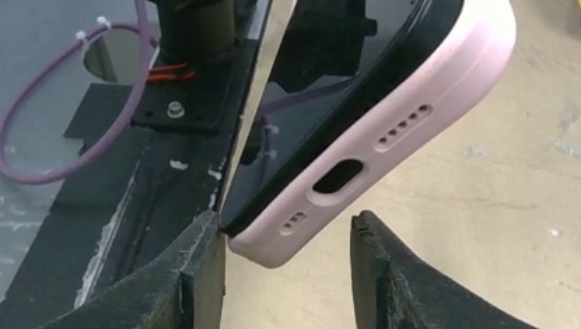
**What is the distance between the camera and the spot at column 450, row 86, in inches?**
3.8 in

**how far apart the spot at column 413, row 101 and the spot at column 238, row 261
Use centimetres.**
30.5 cm

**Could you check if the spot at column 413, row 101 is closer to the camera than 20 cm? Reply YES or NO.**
YES

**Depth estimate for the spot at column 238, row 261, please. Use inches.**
15.3 in

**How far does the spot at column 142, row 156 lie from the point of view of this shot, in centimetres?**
44.7 cm

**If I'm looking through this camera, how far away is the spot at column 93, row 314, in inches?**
3.3 in

